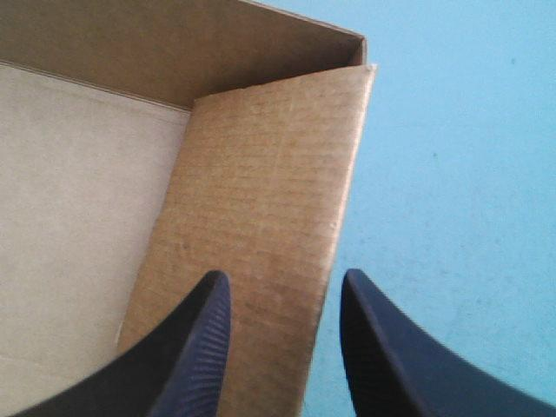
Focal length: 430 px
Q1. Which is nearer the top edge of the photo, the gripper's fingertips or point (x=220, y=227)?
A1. Point (x=220, y=227) is closer to the top edge than the gripper's fingertips.

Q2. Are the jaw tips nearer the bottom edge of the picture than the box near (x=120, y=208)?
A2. Yes.

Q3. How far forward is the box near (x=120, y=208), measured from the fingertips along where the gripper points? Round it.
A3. The approach depth from the fingertips to the box near (x=120, y=208) is about 0.11 meters.

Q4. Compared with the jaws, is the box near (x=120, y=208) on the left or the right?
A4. With the gripper as reference, the box near (x=120, y=208) sits to the left.

